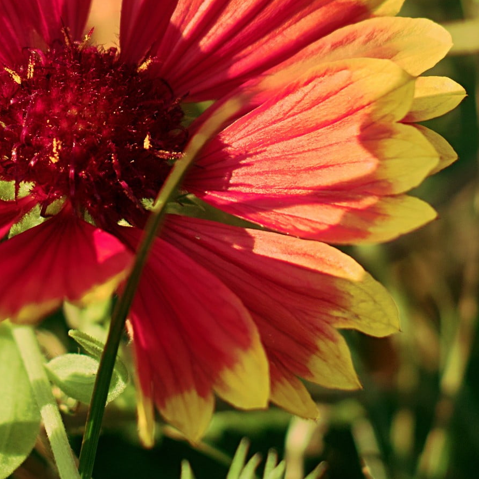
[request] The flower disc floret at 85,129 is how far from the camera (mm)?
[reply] 153mm
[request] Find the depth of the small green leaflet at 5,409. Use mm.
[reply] 126mm
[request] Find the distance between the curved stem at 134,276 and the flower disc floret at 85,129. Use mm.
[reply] 40mm
